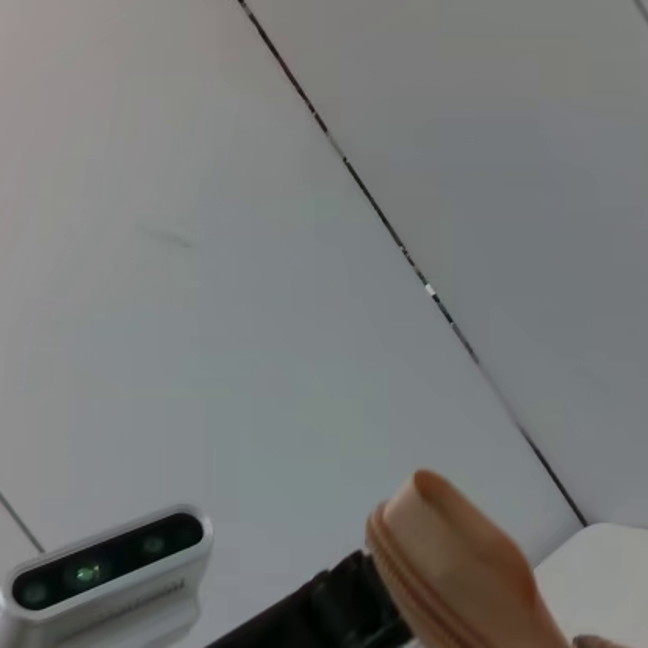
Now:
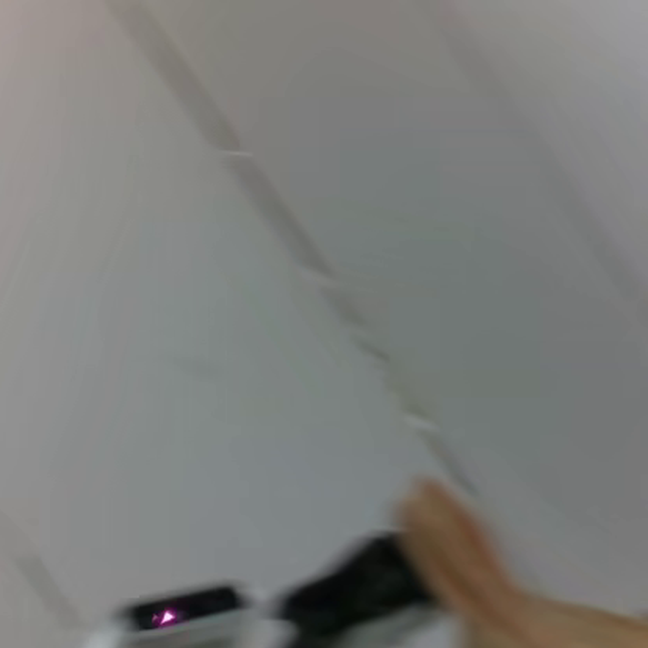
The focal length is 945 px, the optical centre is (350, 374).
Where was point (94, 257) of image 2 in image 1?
[31, 112]
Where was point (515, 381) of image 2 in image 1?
[538, 253]
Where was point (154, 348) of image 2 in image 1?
[110, 221]
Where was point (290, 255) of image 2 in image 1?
[268, 105]
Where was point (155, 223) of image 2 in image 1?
[103, 67]
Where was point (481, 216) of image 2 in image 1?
[498, 46]
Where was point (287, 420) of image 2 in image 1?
[271, 302]
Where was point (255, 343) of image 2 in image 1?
[231, 212]
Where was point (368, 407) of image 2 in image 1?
[365, 285]
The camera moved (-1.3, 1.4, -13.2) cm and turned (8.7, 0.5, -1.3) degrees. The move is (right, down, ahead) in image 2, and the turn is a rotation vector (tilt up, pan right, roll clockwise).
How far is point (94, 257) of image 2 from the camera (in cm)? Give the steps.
Match in image 1: (31, 112)
Lens distortion: small
Without the rotation = (31, 112) rotated by (-8.7, -0.5, 1.3) degrees = (36, 254)
Disparity in x = 36 − 94 = -58 px
Pixels from centre = 36 − 350 = -314 px
Depth = (focal length × move right − pixels from centre × move ahead) / disparity = (945 × (-1.3) − (-314) × (-13.2)) / (-58) = (-1228.5 − 4144.8) / (-58) = -5373.3 / (-58) = 92.6 cm
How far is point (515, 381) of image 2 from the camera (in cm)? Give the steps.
Match in image 1: (538, 253)
Lens distortion: small
Without the rotation = (538, 253) rotated by (-8.7, -0.5, 1.3) degrees = (529, 401)
Disparity in y = 401 − 381 = 20 px
Pixels from centre = 401 − 374 = 27 px
Depth = (focal length × move down − pixels from centre × move ahead) / disparity = (945 × 1.4 − 27 × (-13.2)) / 20 = (1323 − (-356.4)) / 20 = 1679.4 / 20 = 84.0 cm
